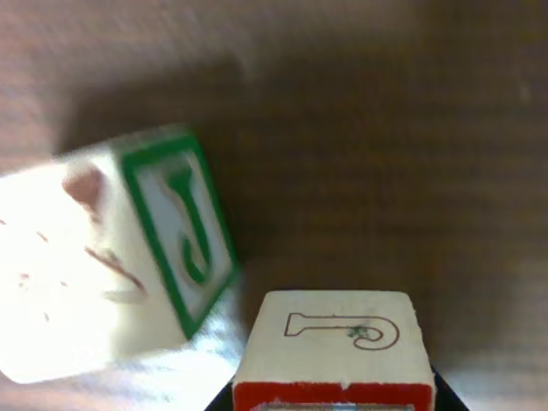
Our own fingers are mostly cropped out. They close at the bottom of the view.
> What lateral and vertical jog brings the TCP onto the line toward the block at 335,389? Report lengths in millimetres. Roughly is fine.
Right 1mm and up 24mm
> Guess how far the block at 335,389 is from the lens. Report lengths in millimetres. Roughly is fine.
66mm
